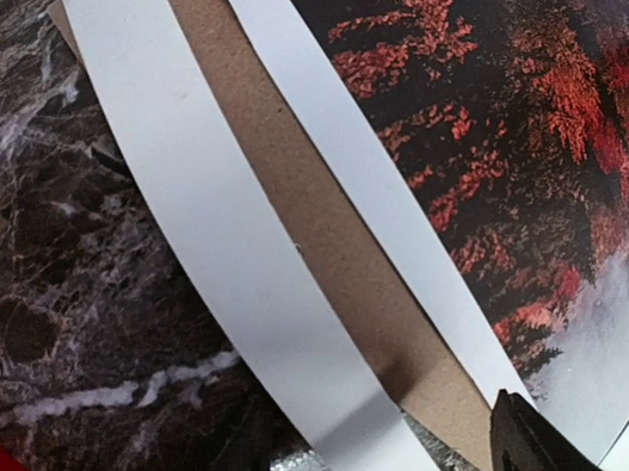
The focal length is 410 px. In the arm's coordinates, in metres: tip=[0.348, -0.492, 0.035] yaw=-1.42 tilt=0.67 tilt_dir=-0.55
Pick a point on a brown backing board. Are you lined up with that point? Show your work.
Brown backing board: pixel (420, 373)
Spot straight below the gripper: (364, 405)
Gap right in the picture ≈ 0.019 m
Gap up in the picture ≈ 0.005 m
Picture right, in the arm's axes = (cos(yaw), sin(yaw)) = (cos(-1.42), sin(-1.42)) = (0.150, -0.989)
Picture up, in the arm's axes = (-sin(yaw), cos(yaw)) = (0.989, 0.150)
Move = gap right · picture right + gap up · picture up = 0.019 · (0.150, -0.989) + 0.005 · (0.989, 0.150) = (0.008, -0.018) m
Target = tip + move = (0.348, -0.492) + (0.008, -0.018) = (0.356, -0.510) m
Length of the move = √(0.008² + (-0.018)²) = 0.01970 m
Lined up (within 0.02 m)? 0.01970 < 0.02, so yes
